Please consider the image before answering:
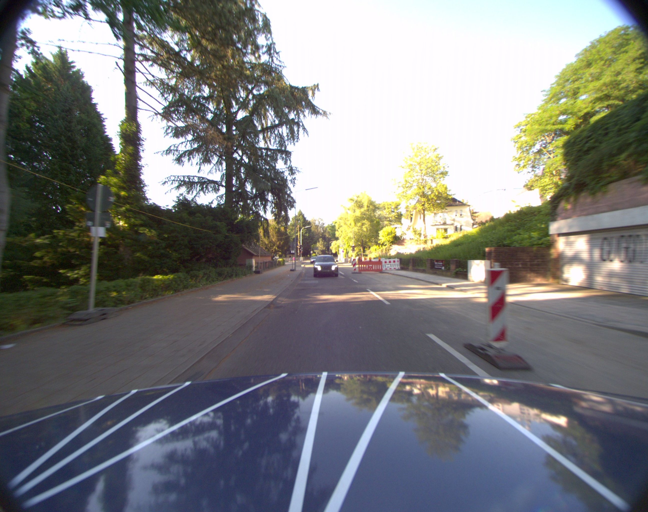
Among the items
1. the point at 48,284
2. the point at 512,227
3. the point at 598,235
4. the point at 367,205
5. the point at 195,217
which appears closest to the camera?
the point at 598,235

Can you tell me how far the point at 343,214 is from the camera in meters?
48.3

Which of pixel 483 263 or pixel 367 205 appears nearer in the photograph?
pixel 483 263

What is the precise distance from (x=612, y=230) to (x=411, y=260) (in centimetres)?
1209

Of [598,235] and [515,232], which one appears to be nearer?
[598,235]

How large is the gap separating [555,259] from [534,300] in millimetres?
3931

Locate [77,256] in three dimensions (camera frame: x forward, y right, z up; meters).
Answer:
(8.32, -9.06, 0.09)

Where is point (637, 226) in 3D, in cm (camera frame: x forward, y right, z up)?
(660, 905, 92)

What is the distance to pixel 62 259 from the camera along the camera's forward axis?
27.3ft

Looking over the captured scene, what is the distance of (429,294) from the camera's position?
9.00 meters

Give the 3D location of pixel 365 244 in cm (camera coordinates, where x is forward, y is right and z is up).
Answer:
(5313, 933, 317)

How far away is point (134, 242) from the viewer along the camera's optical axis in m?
8.50

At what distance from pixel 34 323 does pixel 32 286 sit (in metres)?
6.90

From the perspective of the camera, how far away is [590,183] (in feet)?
27.4

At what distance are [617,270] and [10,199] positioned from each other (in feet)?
99.9

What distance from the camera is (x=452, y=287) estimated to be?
10470mm

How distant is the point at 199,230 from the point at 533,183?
51.3 meters

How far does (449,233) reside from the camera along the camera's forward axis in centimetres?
3941

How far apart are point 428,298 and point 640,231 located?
625cm

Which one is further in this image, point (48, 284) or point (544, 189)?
point (544, 189)

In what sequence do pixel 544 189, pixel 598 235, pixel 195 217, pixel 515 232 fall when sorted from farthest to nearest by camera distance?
pixel 544 189 > pixel 515 232 > pixel 195 217 > pixel 598 235

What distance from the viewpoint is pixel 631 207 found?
7009 mm

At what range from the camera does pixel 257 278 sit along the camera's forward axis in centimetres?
1583
